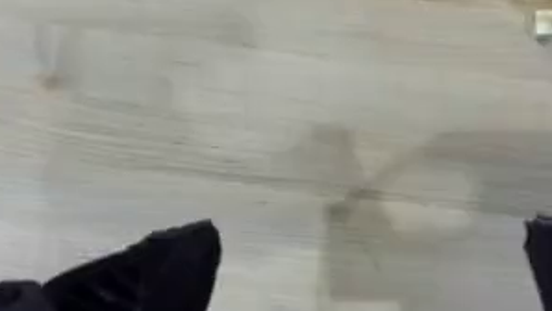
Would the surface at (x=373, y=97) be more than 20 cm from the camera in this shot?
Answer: Yes.
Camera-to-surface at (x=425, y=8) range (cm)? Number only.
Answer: 44.8
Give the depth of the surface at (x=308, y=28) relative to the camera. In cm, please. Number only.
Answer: 46.0
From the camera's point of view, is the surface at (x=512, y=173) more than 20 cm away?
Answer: Yes.
